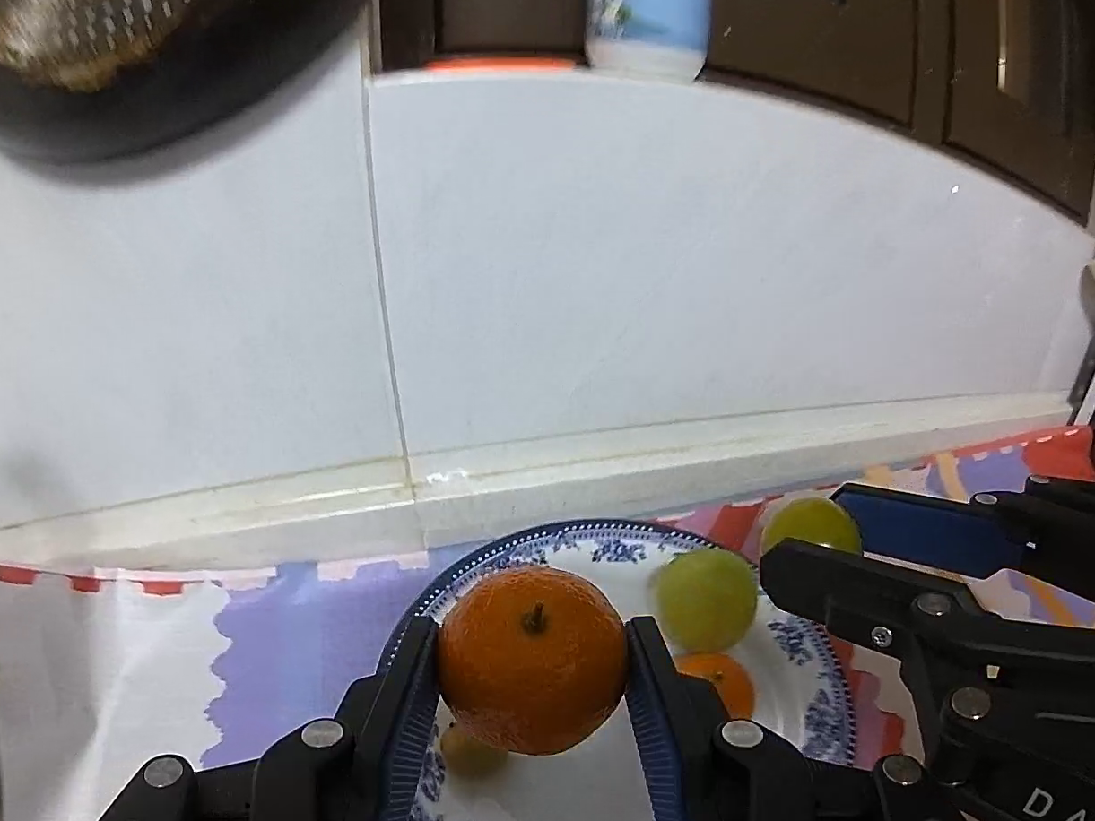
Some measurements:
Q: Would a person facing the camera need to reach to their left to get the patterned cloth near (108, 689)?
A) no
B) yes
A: A
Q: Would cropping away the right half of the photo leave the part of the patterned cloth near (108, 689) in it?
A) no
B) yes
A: B
